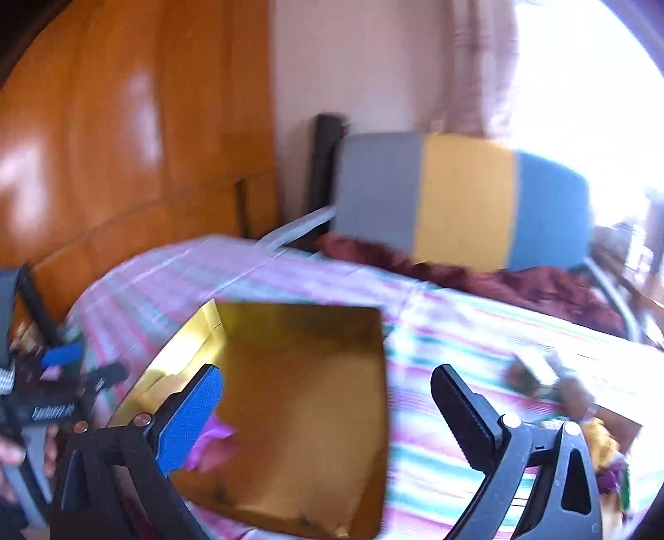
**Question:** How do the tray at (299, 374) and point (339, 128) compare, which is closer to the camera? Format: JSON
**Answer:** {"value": "tray at (299, 374)"}

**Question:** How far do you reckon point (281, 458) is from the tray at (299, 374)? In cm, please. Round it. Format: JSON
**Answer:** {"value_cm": 11}

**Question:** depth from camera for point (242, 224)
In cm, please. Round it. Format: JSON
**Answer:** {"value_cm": 128}

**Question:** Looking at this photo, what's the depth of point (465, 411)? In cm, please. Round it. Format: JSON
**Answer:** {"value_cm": 7}

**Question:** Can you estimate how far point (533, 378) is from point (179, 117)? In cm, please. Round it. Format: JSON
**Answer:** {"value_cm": 133}

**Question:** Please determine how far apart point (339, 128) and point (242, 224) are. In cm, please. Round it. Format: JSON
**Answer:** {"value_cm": 71}

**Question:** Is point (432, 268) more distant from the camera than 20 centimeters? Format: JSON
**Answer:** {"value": true}

